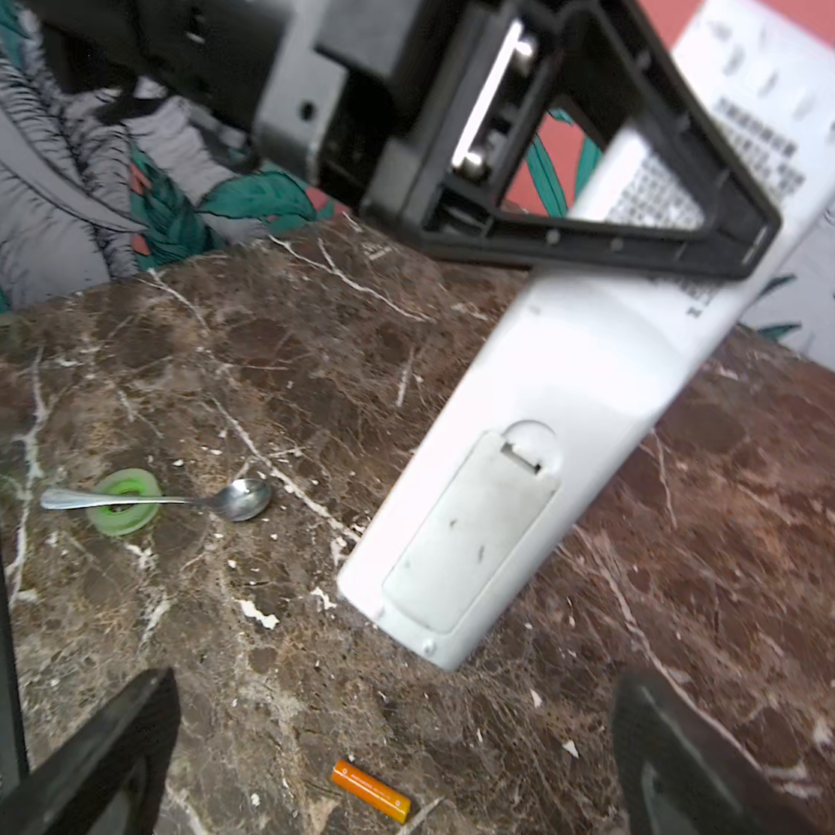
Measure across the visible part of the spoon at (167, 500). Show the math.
True span ≈ 16.7 cm
Edge pixels: (40, 500), (269, 500)
Span in pixels = 269 - 40 = 229 px
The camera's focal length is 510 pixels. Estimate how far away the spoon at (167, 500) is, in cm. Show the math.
Distance from the camera = focal length × true span / span in pixels = 510 × 16.7 / 229 = 37.2 cm
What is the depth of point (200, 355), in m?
0.523
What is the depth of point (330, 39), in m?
0.088
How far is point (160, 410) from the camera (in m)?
0.468
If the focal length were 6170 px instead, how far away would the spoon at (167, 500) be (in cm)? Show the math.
Distance from the camera = focal length × true span / span in pixels = 6170 × 16.7 / 229 = 450.0 cm
